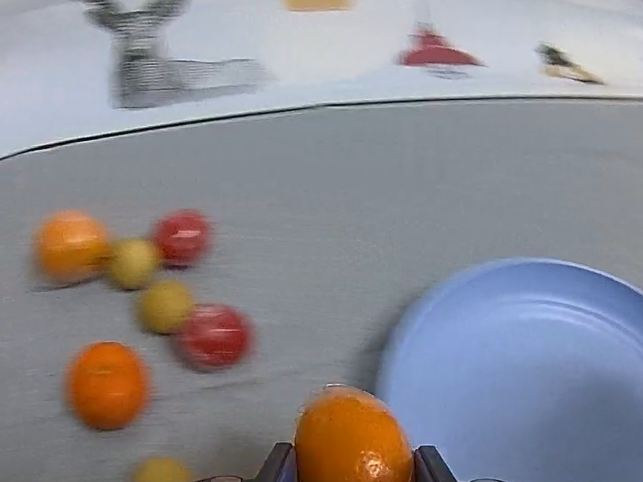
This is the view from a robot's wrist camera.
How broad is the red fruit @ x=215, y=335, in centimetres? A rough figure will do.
3cm
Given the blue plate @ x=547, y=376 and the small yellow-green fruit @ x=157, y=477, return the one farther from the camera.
the blue plate
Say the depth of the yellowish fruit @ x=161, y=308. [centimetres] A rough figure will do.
25cm
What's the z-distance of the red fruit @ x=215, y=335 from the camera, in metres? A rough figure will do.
0.24m
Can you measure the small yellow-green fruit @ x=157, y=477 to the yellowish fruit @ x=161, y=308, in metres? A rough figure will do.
0.09m
